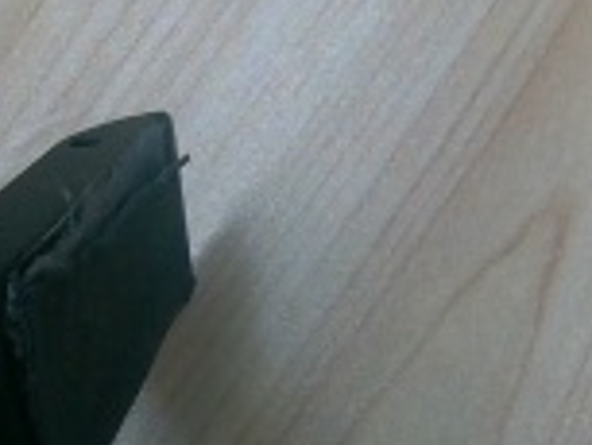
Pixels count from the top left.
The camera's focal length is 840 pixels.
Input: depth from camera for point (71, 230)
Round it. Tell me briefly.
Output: Measured from the camera, point (71, 230) is 0.07 m away.
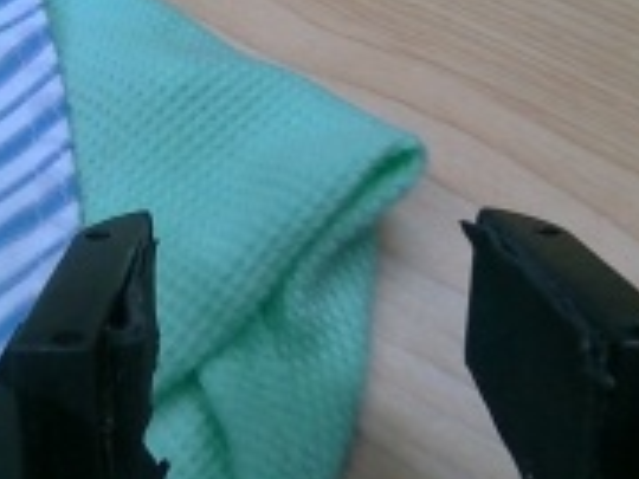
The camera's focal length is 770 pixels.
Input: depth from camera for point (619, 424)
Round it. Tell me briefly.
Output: Measured from the camera, point (619, 424) is 0.07 m away.
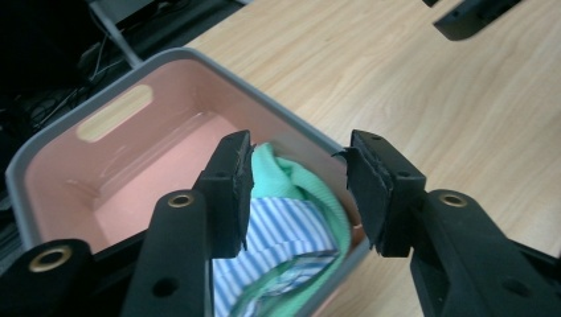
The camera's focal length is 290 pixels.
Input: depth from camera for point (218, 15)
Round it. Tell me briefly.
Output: Measured from the camera, point (218, 15) is 1.75 m away.
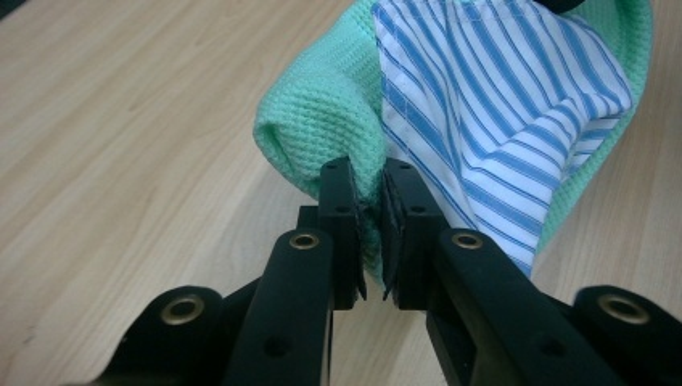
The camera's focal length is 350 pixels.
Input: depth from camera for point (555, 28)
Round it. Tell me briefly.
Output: Measured from the camera, point (555, 28) is 0.13 m away.
